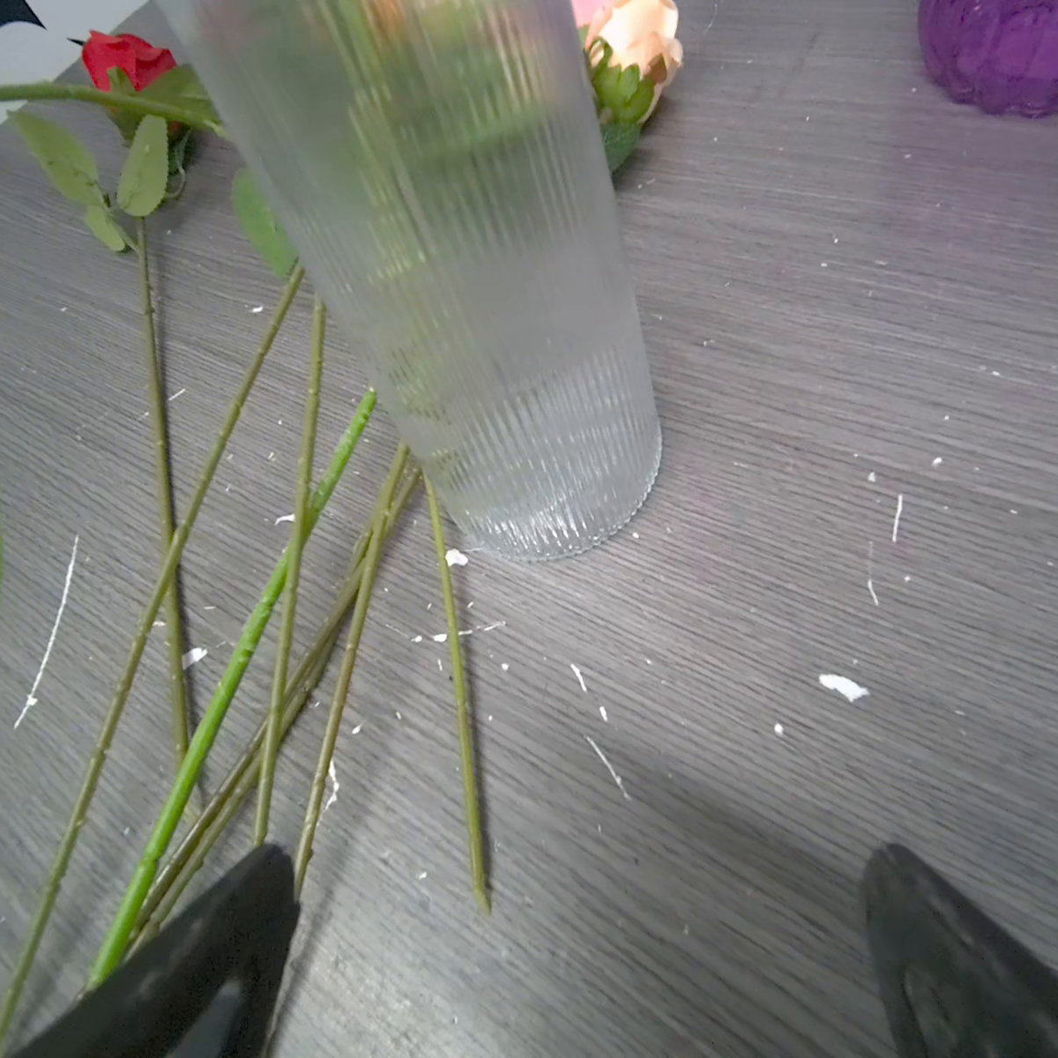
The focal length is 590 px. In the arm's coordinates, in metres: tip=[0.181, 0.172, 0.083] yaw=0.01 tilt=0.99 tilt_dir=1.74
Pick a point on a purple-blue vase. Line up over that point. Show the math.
Purple-blue vase: pixel (1022, 56)
Spot straight below the gripper: (646, 879)
Error right in the image ≈ 0.176 m
Error up in the image ≈ 0.280 m
Image right, in the arm's axes = (cos(yaw), sin(yaw)) = (cos(0.01), sin(0.01)) = (1.000, 0.010)
Image up, in the arm's axes = (-sin(yaw), cos(yaw)) = (-0.010, 1.000)
Move = error right * image right + error up * image up = 0.176 * (1.000, 0.010) + 0.280 * (-0.010, 1.000) = (0.173, 0.282) m
Goal = tip + move = (0.181, 0.172) + (0.173, 0.282) = (0.354, 0.454) m
Distance to move = sqrt(0.173^2 + 0.282^2) = 0.331 m
Lined up before the move (within 0.02 m)? 0.331 >= 0.02, so no
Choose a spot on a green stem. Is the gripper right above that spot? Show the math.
Green stem: pixel (458, 666)
Spot straight below the gripper: (646, 879)
Error right in the image ≈ -0.060 m
Error up in the image ≈ 0.060 m
Image right, in the arm's axes = (cos(yaw), sin(yaw)) = (cos(0.01), sin(0.01)) = (1.000, 0.010)
Image up, in the arm's axes = (-sin(yaw), cos(yaw)) = (-0.010, 1.000)
Move = error right * image right + error up * image up = -0.060 * (1.000, 0.010) + 0.060 * (-0.010, 1.000) = (-0.061, 0.059) m
Goal = tip + move = (0.181, 0.172) + (-0.061, 0.059) = (0.120, 0.231) m
Distance to move = sqrt((-0.061)^2 + 0.059^2) = 0.085 m
Lined up (within 0.02 m)? 0.085 >= 0.02, so no
